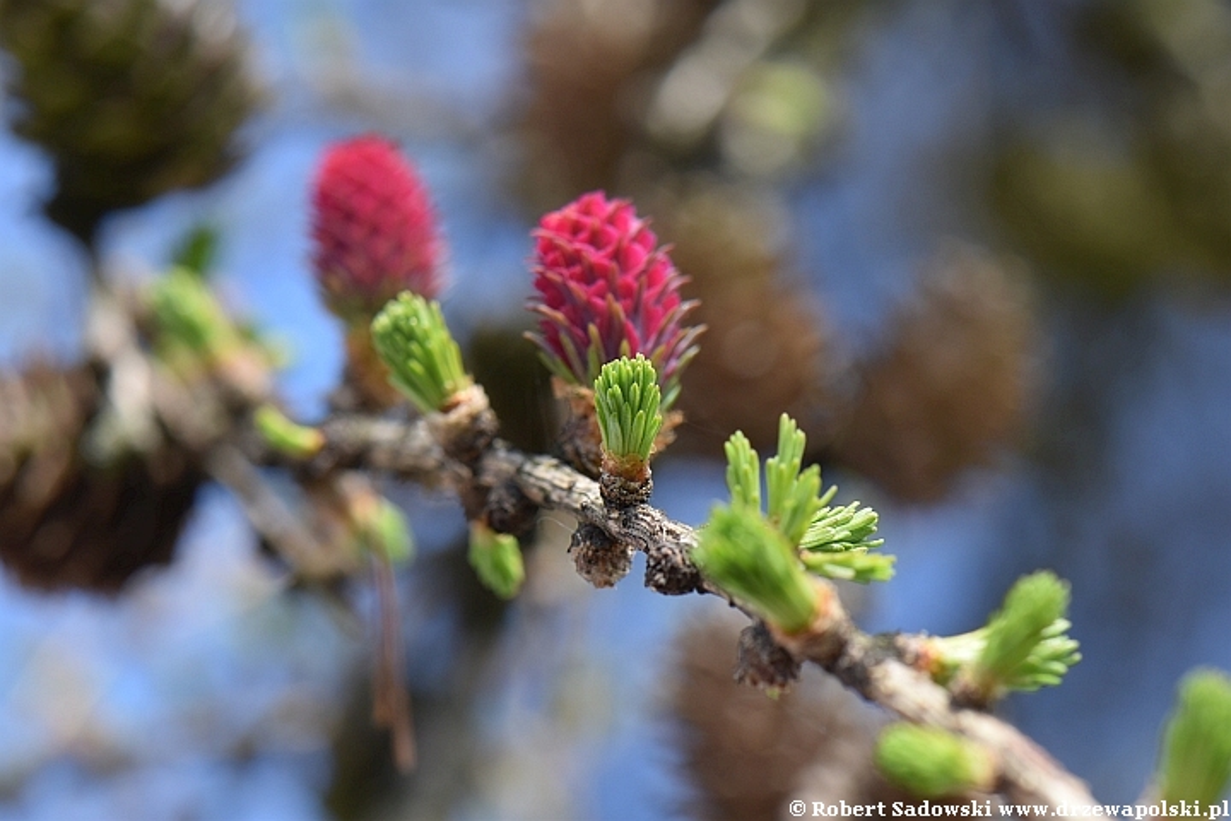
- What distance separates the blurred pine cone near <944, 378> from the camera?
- 7.1 inches
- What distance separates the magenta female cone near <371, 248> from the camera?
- 4.6 inches
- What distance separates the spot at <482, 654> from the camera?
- 8.0 inches
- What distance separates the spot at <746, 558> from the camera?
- 3.1 inches
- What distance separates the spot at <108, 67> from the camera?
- 5.8 inches
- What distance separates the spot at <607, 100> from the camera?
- 9.3 inches
